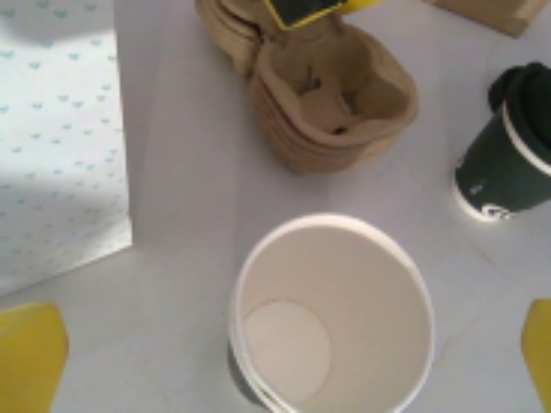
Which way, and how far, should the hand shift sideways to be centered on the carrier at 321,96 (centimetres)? 2.5 centimeters to the right
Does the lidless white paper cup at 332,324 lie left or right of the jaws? right
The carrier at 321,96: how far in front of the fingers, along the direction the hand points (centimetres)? ~28.8 centimeters
